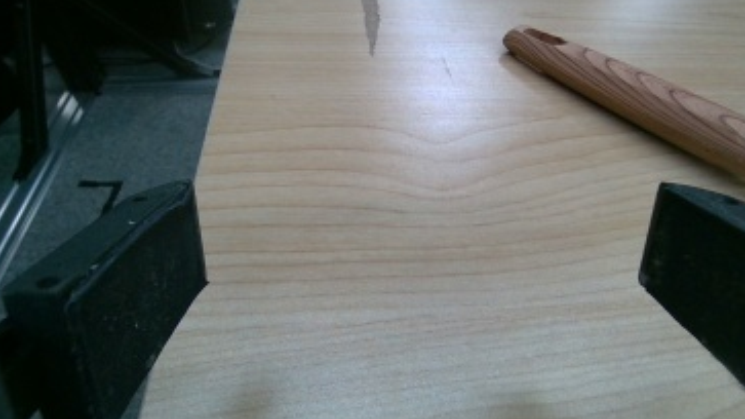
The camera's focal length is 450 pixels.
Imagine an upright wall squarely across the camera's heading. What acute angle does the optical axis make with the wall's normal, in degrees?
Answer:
50 degrees.
